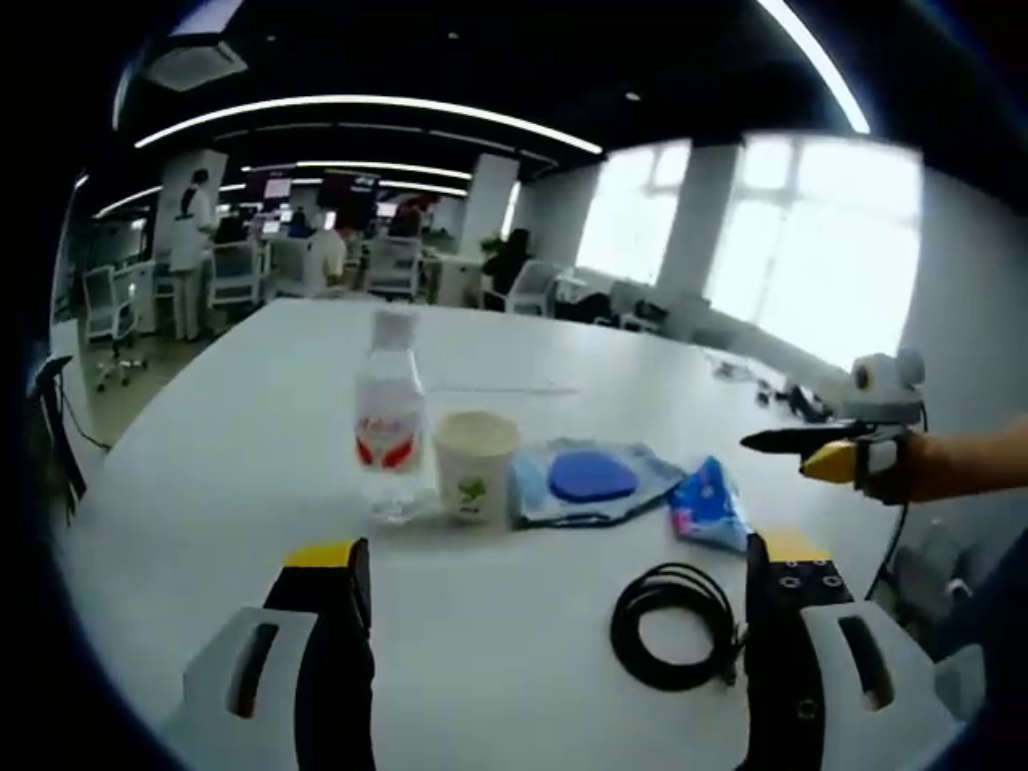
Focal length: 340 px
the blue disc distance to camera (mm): 367
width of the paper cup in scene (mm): 55
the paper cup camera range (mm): 253
